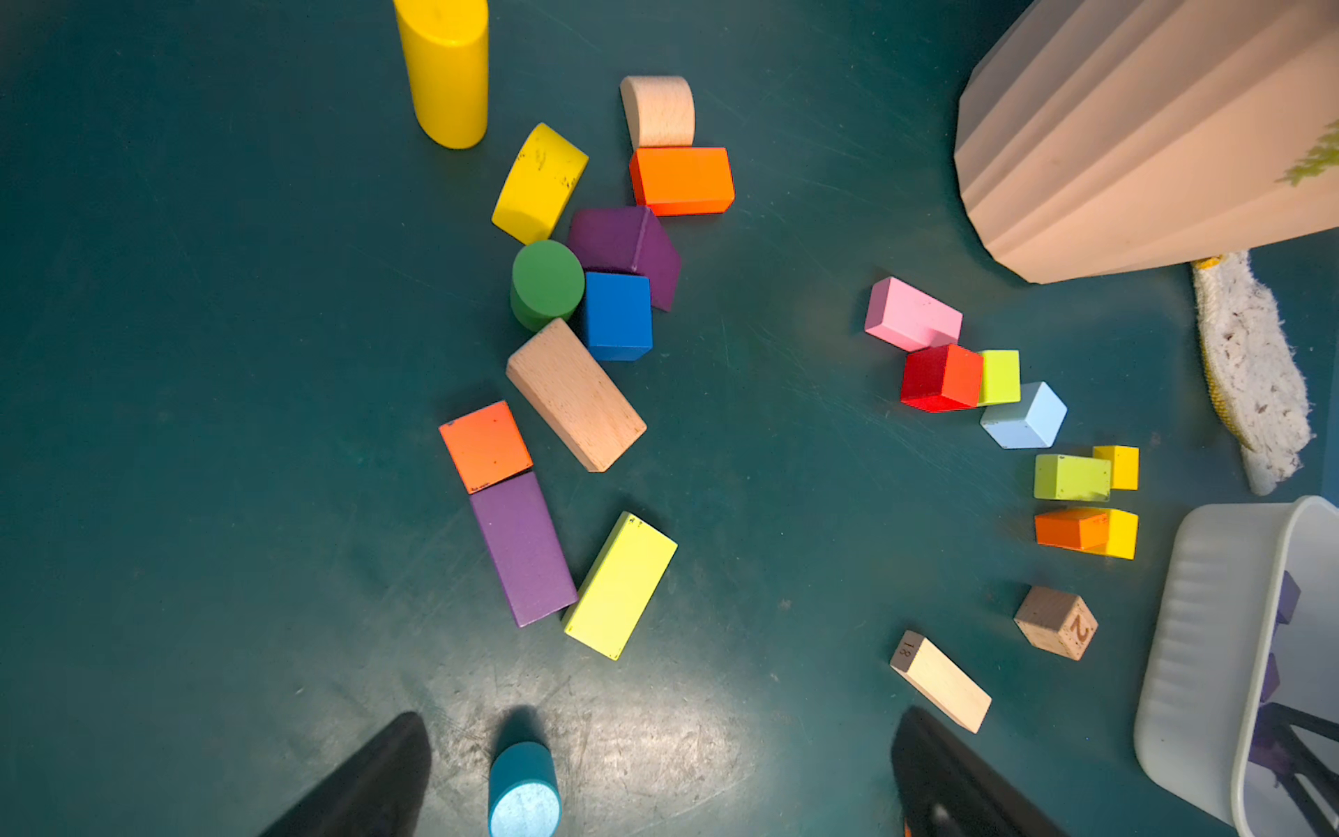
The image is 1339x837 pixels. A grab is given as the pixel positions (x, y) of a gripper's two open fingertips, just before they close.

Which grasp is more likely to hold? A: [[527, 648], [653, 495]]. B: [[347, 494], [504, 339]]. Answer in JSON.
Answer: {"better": "A", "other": "slips"}

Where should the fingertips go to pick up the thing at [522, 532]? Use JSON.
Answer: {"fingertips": [[471, 562], [640, 487]]}

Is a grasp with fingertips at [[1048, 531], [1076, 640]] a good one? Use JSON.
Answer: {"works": false, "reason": "slips"}

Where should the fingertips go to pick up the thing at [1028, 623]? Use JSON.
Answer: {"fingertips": [[1027, 562], [1058, 672]]}

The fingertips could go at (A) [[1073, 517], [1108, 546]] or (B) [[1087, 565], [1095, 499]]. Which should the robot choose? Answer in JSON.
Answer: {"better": "B", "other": "finger_hits_object"}

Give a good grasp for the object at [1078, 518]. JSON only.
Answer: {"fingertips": [[1066, 564], [1075, 490]]}

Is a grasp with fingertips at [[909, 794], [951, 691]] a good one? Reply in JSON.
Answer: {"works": false, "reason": "finger_hits_object"}

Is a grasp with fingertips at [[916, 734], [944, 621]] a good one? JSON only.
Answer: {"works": true}

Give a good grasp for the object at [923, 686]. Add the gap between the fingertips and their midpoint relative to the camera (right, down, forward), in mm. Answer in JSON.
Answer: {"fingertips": [[916, 714], [951, 647]], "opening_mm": 46, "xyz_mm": [177, 135, 301]}

